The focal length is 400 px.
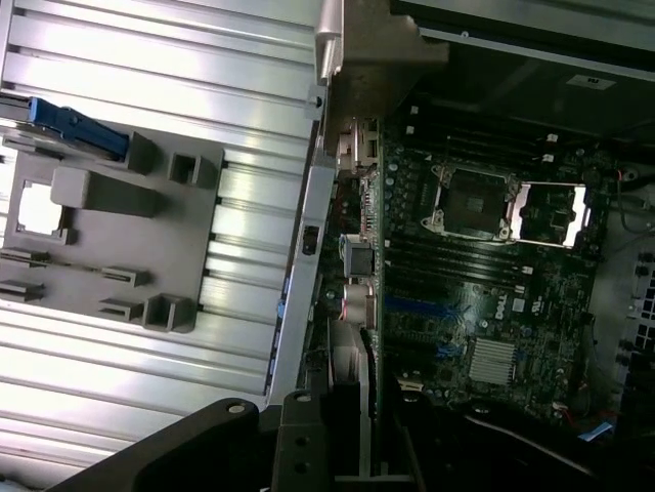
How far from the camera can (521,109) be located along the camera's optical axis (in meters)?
0.386

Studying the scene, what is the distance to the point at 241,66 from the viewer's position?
43.3 centimetres

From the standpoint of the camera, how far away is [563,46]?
26.8 centimetres

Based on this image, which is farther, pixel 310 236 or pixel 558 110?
pixel 558 110

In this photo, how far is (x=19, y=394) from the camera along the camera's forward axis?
1.471 ft

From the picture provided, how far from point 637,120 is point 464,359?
0.274m

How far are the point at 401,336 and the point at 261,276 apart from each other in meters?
0.163

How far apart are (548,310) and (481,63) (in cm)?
26.6

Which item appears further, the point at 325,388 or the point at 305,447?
the point at 325,388

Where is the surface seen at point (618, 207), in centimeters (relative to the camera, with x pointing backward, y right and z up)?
(-40.5, 29.7, 4.4)

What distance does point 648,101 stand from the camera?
0.317 metres

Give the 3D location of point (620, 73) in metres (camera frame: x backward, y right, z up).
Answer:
(-0.270, 0.200, 0.121)

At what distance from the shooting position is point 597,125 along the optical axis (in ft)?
1.262

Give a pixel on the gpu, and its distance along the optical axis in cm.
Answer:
(366, 395), 11.6 cm

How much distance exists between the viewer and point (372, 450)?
0.112 m

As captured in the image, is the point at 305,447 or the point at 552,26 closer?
the point at 305,447

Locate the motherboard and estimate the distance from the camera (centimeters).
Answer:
[481,296], 42.2 centimeters

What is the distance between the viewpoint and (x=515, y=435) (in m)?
0.090

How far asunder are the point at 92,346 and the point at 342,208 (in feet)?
1.040
